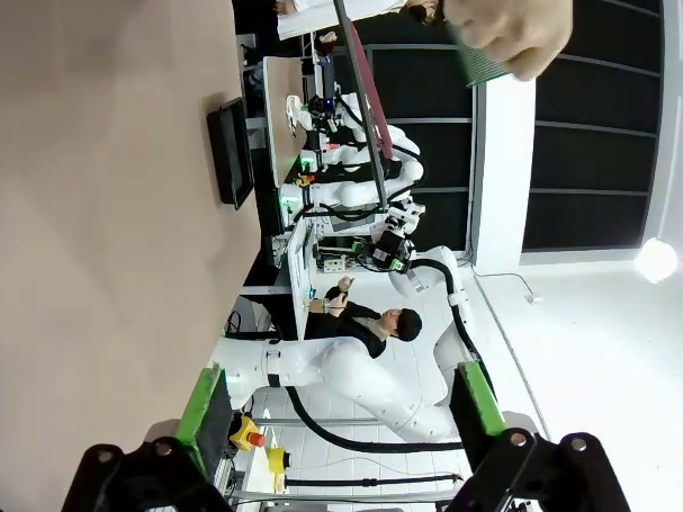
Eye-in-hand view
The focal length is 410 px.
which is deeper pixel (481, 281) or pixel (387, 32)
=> pixel (481, 281)
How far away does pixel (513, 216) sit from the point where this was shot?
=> ~4.64 m
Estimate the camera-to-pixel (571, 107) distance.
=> ~4.21 m
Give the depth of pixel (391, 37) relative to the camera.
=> ~4.07 m
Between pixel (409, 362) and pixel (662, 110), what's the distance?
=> ~4.81 m
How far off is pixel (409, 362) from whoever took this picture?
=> ~3.91 m
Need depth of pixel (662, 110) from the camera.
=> ~4.08 m
